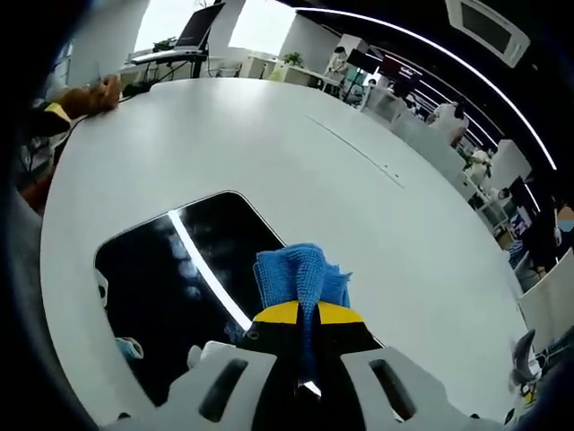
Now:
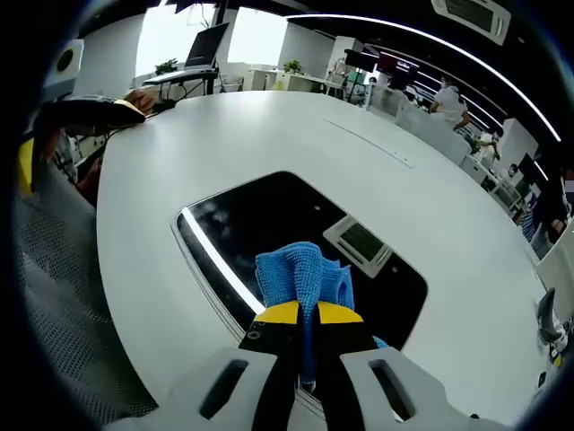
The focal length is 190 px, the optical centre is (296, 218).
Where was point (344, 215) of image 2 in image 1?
hidden
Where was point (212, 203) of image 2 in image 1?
[135, 237]
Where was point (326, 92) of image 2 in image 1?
[322, 88]
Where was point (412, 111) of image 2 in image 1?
[408, 119]
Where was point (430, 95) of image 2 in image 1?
[429, 105]
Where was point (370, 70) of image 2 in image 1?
[372, 72]
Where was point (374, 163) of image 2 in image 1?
[359, 181]
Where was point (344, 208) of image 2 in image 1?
hidden
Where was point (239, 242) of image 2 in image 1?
[155, 303]
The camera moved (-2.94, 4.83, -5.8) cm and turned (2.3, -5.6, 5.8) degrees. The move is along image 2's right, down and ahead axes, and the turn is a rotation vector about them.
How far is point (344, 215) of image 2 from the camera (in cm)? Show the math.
In image 1: hidden, so can't triangulate
Depth: about 20.7 cm
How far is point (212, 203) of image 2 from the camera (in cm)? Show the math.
In image 1: (135, 237)
Lens distortion: too large to triangulate
Depth: about 18.1 cm
